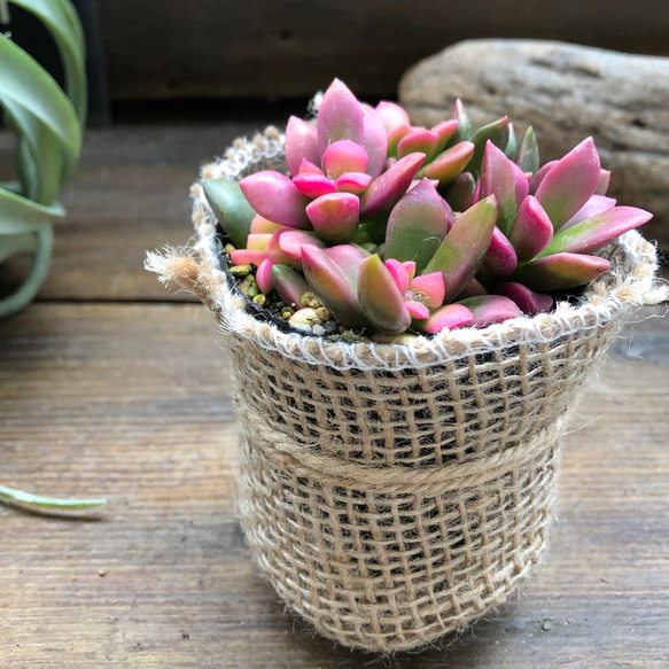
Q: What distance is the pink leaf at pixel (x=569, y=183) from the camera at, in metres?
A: 0.199 metres
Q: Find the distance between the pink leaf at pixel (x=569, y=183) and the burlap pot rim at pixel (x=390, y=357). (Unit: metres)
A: 0.052 metres
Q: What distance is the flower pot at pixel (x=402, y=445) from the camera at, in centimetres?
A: 19.9 centimetres
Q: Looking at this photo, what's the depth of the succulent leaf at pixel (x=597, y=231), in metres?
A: 0.197 metres
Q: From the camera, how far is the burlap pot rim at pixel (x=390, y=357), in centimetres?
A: 18.1 centimetres
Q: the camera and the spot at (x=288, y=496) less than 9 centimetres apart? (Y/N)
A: N
